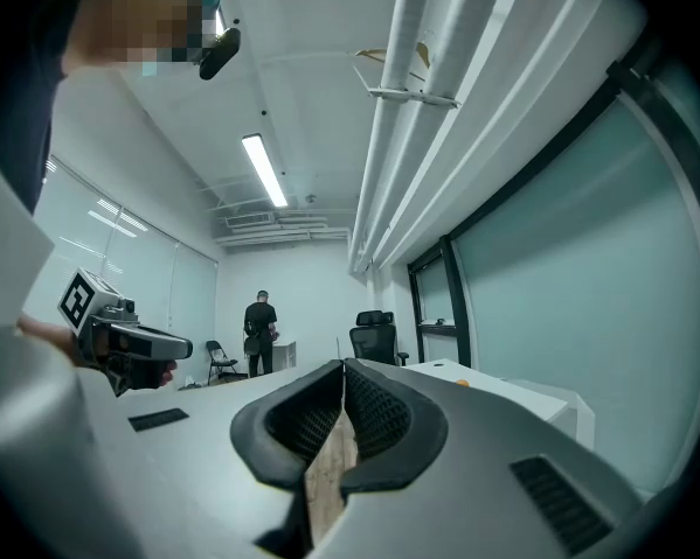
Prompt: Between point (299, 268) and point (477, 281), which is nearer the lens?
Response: That's point (477, 281).

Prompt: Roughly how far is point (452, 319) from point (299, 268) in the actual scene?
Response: I get 2.89 meters.

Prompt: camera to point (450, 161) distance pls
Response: It's about 0.91 meters away.

